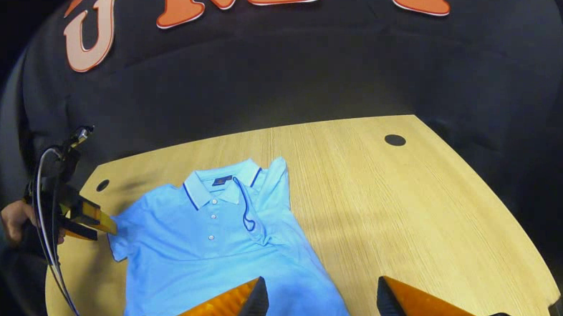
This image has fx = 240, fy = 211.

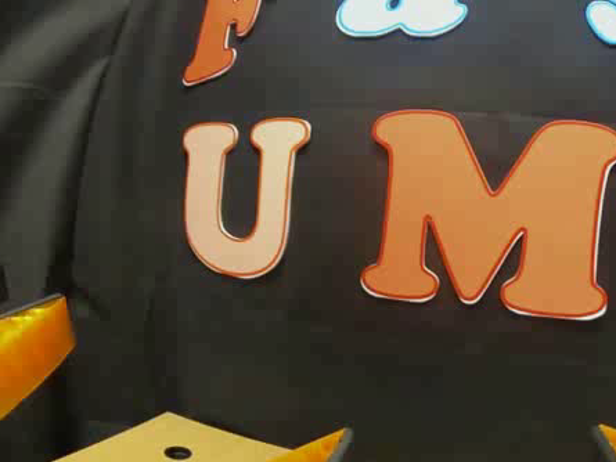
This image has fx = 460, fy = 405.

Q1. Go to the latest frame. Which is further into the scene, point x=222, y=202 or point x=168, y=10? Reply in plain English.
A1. Out of point x=222, y=202 and point x=168, y=10, the one further from the camera is point x=168, y=10.

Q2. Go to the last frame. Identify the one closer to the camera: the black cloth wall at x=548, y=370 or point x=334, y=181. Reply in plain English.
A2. Of the black cloth wall at x=548, y=370 and point x=334, y=181, the shallower in depth is the black cloth wall at x=548, y=370.

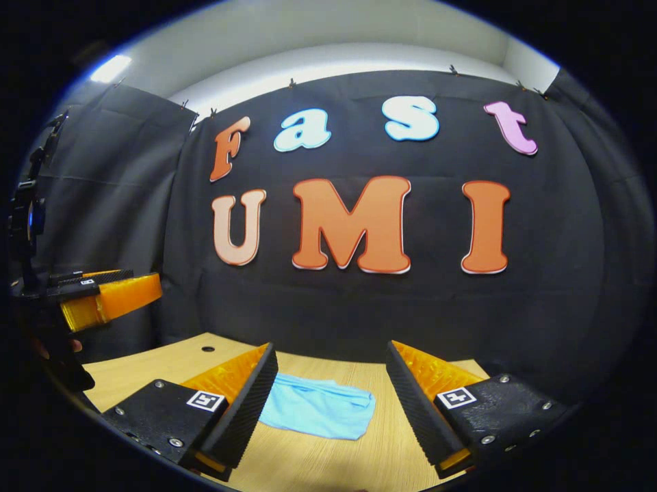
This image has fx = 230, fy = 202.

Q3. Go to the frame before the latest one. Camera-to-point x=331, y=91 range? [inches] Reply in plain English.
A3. The depth of point x=331, y=91 is 26.2 in.

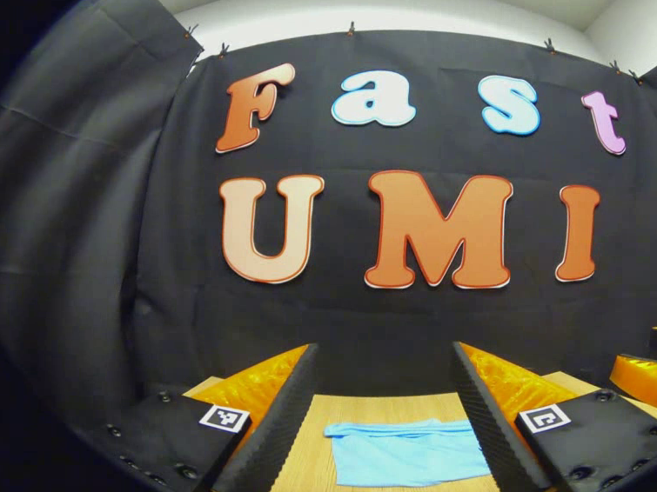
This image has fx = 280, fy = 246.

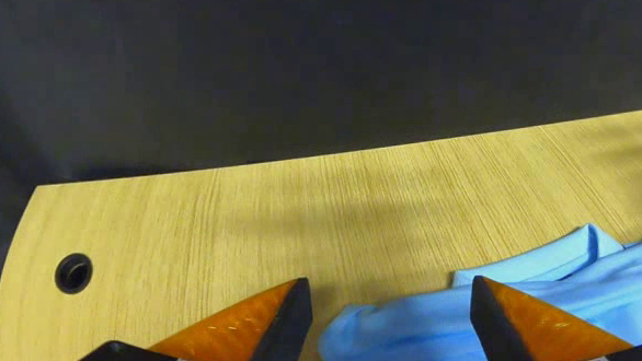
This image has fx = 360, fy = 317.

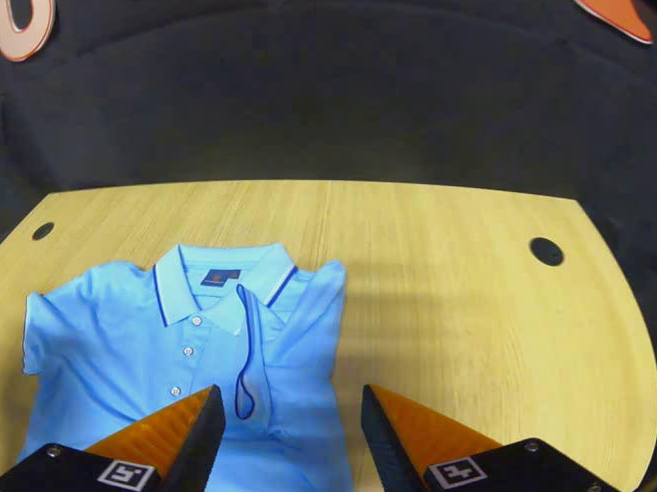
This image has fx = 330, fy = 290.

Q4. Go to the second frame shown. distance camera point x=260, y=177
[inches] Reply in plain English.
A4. Point x=260, y=177 has a depth from the camera of 28.4 in.

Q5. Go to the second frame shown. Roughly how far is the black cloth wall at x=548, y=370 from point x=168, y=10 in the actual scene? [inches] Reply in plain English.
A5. The estimated distance from point x=168, y=10 to the black cloth wall at x=548, y=370 is 44.2 in.

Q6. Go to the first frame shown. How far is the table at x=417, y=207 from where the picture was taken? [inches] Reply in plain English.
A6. The table at x=417, y=207 is at a depth of 12.6 in.

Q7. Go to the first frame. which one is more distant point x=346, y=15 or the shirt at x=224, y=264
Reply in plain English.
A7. For point x=346, y=15 versus the shirt at x=224, y=264, the deeper object is point x=346, y=15.

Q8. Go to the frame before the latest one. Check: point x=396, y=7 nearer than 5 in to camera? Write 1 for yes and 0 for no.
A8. 0

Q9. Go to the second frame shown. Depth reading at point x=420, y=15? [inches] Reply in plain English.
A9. Looking through the camera, point x=420, y=15 is about 23.8 in away.

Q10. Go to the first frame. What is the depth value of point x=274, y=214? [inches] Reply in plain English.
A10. The distance between the lens and point x=274, y=214 is 13.5 in.

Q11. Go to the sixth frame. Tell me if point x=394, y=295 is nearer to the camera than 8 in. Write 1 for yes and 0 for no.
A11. 0

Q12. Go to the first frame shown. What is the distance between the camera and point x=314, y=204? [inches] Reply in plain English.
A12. The range from the camera to point x=314, y=204 is 14.3 in.

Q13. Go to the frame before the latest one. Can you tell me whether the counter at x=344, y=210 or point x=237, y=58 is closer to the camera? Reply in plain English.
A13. Looking at the counter at x=344, y=210 and point x=237, y=58, the camera sits closer to point x=237, y=58.

